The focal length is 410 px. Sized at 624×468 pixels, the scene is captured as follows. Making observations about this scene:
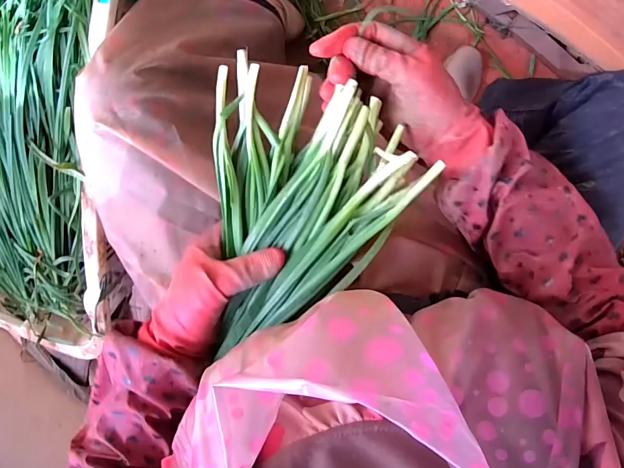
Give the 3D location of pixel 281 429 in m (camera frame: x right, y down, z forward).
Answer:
(-0.019, 0.108, 0.211)

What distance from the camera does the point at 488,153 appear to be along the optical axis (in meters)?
0.28

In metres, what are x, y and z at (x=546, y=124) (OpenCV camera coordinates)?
(0.266, -0.127, 0.406)

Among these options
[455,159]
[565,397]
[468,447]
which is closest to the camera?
[468,447]

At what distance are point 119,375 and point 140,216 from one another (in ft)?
0.48

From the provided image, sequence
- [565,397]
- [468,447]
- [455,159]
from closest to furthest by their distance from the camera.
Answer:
1. [468,447]
2. [565,397]
3. [455,159]

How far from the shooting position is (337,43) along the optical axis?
0.921ft

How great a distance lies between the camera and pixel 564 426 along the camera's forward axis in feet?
0.53

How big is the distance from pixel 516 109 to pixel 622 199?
19.0 centimetres

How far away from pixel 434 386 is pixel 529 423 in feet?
0.20

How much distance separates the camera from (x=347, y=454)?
188 mm

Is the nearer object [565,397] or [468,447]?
[468,447]

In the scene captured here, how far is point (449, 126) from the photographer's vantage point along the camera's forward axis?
0.29 metres

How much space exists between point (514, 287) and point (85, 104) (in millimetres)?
412

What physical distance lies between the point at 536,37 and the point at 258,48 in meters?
0.49

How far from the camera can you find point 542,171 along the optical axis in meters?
0.30

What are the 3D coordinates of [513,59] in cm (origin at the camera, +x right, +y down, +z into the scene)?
(37.3, -33.3, 66.1)

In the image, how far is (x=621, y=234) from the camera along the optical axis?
0.33m

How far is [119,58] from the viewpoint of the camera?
1.084 ft

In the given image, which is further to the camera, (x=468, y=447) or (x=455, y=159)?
(x=455, y=159)

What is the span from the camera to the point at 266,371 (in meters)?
0.19

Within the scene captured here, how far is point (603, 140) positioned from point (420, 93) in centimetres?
21.2
